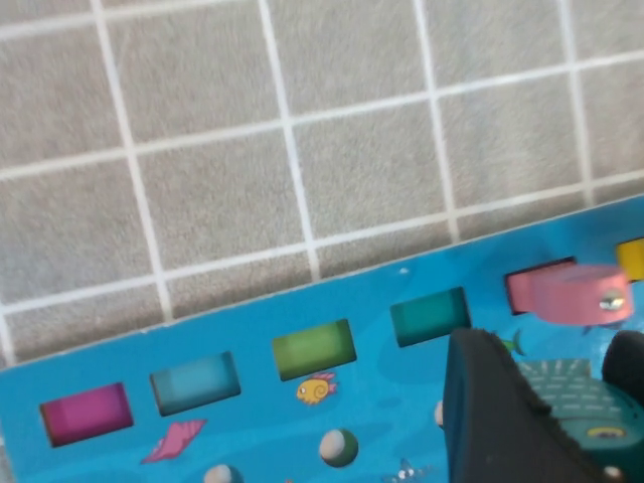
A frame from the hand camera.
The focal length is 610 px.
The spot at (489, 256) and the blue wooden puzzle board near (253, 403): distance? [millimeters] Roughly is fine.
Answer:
88 mm
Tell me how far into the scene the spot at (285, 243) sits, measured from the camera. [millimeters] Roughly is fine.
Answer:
197 mm
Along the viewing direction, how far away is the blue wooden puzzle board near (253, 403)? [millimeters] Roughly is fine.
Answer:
189 mm
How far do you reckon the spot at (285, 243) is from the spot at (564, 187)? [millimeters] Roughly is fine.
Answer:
95 mm
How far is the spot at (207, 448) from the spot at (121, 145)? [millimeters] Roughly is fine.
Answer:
98 mm
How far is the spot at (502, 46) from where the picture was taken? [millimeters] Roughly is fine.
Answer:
202 mm
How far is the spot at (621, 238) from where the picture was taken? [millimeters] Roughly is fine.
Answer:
202 mm
